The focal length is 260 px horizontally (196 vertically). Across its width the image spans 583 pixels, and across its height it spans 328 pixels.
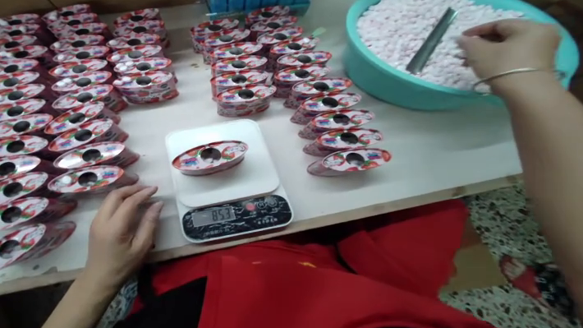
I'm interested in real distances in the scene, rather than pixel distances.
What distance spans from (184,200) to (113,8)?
53.1 cm

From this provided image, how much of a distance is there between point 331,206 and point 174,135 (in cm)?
26.0

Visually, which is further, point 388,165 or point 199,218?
point 388,165

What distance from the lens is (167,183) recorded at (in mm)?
354

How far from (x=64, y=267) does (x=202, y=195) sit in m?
0.21

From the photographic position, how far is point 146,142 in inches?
14.47

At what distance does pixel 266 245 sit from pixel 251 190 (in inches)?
3.99

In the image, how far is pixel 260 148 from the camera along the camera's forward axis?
363mm

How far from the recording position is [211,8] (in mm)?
407

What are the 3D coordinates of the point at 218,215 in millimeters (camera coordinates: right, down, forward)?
(-97, 89, 347)

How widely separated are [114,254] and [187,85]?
13.48 inches

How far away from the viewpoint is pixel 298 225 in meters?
0.39

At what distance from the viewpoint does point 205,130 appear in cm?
35.9

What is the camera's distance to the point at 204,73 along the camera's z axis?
416mm

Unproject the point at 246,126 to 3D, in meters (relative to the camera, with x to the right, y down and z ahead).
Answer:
(-0.067, -0.072, 0.371)

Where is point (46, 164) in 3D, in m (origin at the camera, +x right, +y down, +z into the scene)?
(-0.329, 0.010, 0.284)

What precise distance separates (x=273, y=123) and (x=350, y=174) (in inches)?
6.02

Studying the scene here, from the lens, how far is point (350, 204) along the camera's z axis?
16.61 inches

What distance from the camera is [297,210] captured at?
0.39 metres
